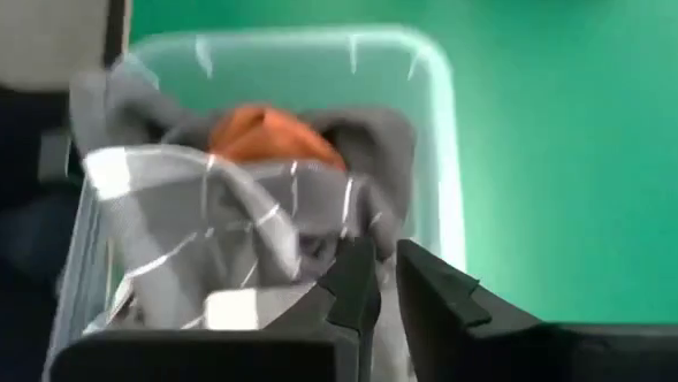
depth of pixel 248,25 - 38 centimeters
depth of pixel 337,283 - 7 centimeters
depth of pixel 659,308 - 29 centimeters
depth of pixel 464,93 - 34 centimeters
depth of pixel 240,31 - 38 centimeters
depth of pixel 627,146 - 32 centimeters
